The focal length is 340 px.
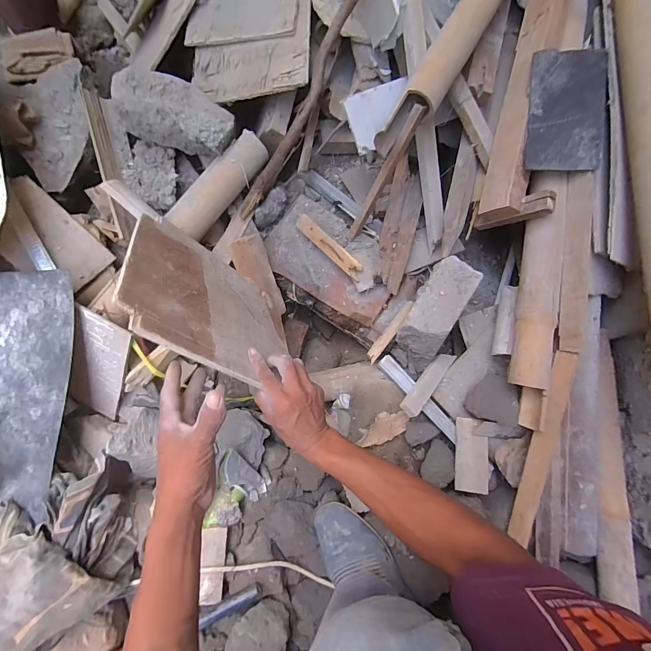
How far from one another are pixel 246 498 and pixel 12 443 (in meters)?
0.38

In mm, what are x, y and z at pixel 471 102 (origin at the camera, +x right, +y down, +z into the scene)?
(268, -408, 620)

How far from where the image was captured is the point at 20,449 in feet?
1.72

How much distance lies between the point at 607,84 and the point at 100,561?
109.4 centimetres

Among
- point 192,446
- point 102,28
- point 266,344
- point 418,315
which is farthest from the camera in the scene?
point 102,28

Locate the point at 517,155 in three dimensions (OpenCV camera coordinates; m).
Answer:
(0.319, -0.282, 0.563)

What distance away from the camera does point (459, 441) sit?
0.63 m

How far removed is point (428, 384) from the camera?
2.071 ft

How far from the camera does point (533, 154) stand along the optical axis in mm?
553

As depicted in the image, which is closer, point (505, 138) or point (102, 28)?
point (505, 138)

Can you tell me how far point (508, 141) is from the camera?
58.5 centimetres

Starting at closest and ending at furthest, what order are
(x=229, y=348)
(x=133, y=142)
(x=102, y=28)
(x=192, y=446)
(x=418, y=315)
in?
(x=192, y=446) → (x=229, y=348) → (x=418, y=315) → (x=133, y=142) → (x=102, y=28)

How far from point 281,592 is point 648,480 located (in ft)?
2.14

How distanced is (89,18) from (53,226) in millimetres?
598

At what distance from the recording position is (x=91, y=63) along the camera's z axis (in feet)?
2.60

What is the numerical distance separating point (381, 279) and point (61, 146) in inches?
26.96

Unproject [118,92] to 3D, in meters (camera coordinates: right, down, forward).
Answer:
(-0.357, -0.402, 0.585)

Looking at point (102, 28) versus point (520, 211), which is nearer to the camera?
point (520, 211)

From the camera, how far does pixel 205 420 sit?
1.116 feet

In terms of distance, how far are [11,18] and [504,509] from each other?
1417 mm

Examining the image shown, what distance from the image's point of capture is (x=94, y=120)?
0.68 m

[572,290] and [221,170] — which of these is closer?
[572,290]

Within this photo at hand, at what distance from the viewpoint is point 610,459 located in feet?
1.93
